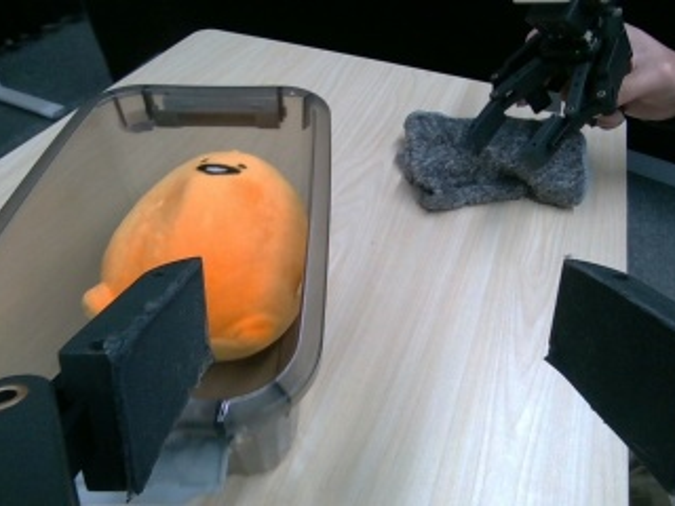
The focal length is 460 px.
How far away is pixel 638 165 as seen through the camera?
144.7 centimetres

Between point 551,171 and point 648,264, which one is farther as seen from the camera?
point 648,264

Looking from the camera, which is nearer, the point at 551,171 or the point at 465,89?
the point at 551,171

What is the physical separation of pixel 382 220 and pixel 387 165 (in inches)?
3.18

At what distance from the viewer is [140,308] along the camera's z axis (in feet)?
0.244

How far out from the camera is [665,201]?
1420 mm

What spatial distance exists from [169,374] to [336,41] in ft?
4.222

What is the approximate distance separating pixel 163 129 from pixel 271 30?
1.139 meters

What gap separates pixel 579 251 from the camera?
389 mm

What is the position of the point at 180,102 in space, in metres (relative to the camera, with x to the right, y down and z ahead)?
(-0.111, -0.106, 0.323)

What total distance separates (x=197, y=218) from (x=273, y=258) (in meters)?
0.048

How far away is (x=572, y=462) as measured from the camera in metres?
0.274

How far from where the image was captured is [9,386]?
6.1 centimetres

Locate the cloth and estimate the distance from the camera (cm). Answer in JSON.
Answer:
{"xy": [441, 173], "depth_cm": 41.5}

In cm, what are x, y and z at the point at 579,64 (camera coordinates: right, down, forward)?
(18.9, -14.8, 35.5)

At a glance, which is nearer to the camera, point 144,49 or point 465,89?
point 465,89

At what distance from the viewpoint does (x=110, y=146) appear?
1.041 feet

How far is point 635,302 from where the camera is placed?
7.7cm
